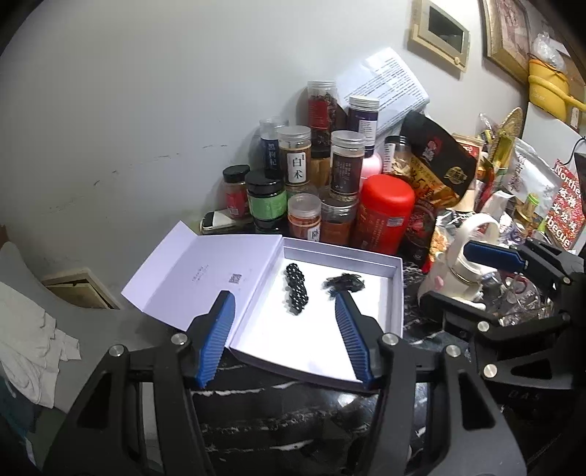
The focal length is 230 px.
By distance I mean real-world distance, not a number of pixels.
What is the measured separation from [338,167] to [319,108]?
133mm

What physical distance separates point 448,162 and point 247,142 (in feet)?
1.309

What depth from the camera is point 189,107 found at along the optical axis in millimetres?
374

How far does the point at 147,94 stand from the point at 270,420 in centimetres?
60.8

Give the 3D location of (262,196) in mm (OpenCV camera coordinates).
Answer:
(-39, -66, 382)

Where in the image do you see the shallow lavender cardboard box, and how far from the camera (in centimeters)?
(397, 293), 33.1 centimeters

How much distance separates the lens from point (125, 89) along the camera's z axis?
0.302 m

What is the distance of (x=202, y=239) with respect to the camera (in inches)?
19.14

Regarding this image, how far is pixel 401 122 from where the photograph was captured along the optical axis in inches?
16.06

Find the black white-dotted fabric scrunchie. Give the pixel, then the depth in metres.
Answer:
[296, 288], 0.361 metres

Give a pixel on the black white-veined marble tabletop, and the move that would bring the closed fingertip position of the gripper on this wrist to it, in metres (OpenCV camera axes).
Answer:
[293, 414], offset (0.011, 0.211, 0.105)

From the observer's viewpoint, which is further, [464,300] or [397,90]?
[397,90]

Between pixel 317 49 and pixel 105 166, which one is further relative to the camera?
pixel 105 166

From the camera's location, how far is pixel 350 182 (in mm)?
371

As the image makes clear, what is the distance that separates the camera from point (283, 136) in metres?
0.360

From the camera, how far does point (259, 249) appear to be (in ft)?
1.304

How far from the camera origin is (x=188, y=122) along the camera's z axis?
393 mm

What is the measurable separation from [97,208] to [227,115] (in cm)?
42.0

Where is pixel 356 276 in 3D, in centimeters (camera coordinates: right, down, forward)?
(12.4, 7.2, 37.7)

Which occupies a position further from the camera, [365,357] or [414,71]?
[414,71]

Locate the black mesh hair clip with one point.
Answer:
[344, 283]
